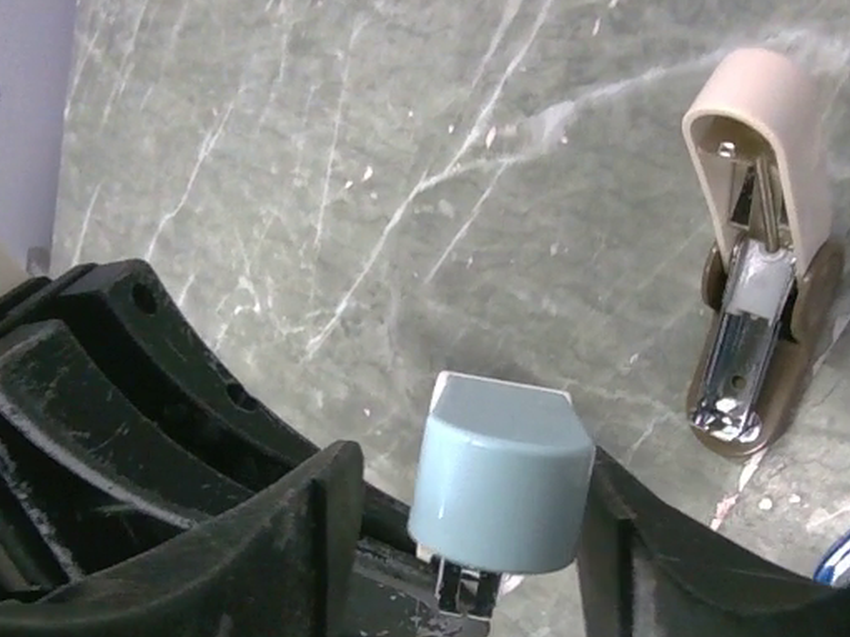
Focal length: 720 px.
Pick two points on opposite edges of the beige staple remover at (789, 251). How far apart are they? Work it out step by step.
True size ≈ 3.1 cm
Endpoints: (710, 253), (842, 251)
Apparent size = √((842 - 710)² + (253 - 251)²) = 132 px
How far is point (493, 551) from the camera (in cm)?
12.4
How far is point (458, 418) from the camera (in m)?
0.128
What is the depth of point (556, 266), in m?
0.246
